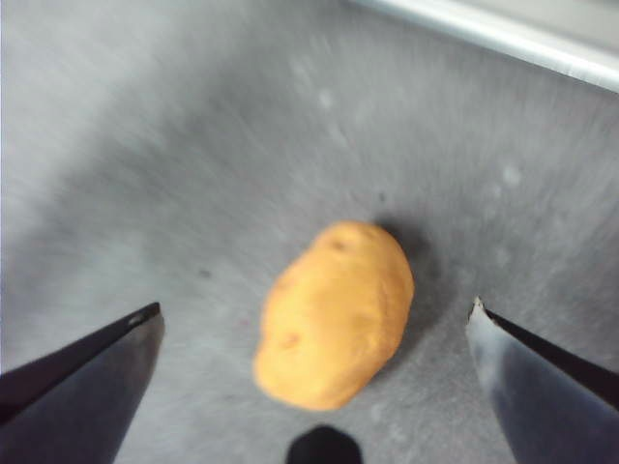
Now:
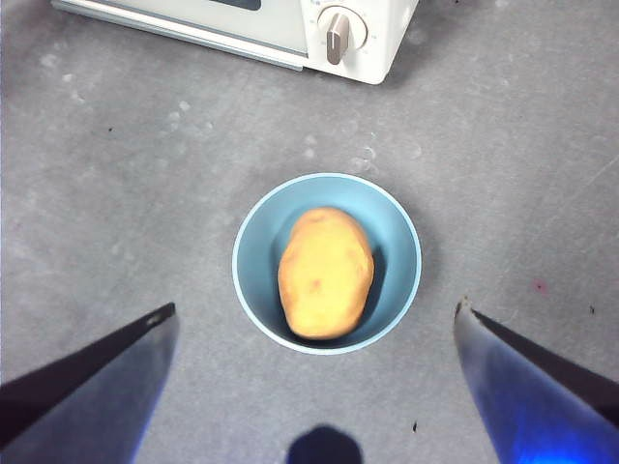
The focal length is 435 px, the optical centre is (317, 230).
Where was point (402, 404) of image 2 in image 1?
out of view
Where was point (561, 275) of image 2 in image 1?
out of view
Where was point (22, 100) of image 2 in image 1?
[263, 124]
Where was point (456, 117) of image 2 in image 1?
out of view
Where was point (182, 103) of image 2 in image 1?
[507, 168]
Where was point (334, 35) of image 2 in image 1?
out of view
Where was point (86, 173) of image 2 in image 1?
hidden
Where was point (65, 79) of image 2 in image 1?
[322, 99]
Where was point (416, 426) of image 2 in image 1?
out of view
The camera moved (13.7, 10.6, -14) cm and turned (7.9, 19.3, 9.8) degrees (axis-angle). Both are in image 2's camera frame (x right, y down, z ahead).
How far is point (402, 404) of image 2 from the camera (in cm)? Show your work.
Same point in image 1: out of view, so can't triangulate
Estimated depth ≈ 29.6 cm
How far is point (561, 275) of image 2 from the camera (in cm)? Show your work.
Same point in image 1: out of view, so can't triangulate
Estimated depth ≈ 31.8 cm
